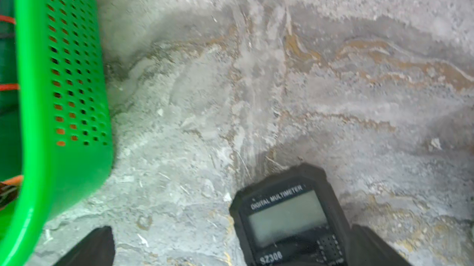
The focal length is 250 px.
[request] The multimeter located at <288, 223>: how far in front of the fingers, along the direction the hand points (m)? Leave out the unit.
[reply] 0.043
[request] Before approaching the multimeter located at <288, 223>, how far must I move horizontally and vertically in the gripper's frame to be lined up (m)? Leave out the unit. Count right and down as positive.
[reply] [+0.033, +0.044]
